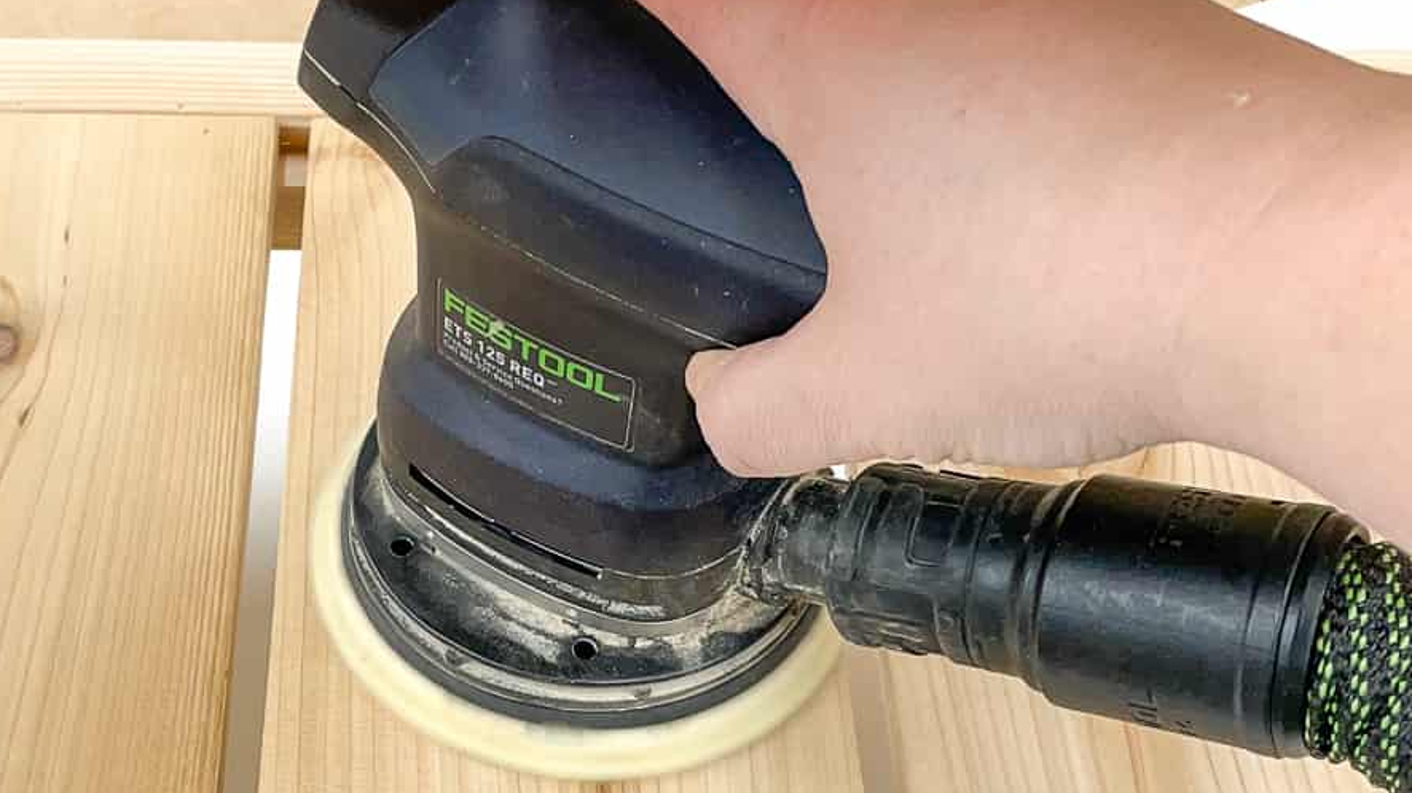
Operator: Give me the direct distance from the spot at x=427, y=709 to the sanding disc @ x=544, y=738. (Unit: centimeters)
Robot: It comes to 2.9 centimeters.
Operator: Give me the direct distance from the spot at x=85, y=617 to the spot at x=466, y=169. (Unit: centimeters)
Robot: It comes to 17.3 centimeters.
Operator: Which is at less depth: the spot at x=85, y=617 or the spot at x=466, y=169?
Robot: Should be the spot at x=466, y=169.
